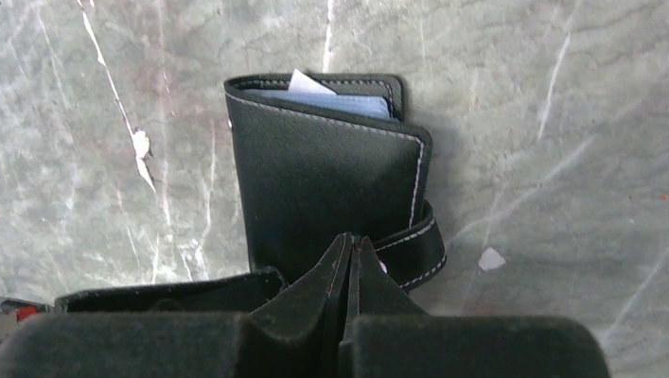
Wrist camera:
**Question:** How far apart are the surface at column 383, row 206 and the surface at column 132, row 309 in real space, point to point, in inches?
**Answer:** Roughly 3.8 in.

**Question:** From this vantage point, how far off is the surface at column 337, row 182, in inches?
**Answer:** Roughly 5.9 in.

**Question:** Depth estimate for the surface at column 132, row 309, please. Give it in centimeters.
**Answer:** Roughly 15.3 cm.

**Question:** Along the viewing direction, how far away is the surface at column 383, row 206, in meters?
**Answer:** Roughly 0.146 m.

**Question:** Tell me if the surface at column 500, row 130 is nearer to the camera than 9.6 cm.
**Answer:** No.

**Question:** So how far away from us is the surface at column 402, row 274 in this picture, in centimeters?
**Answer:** Roughly 14.5 cm.

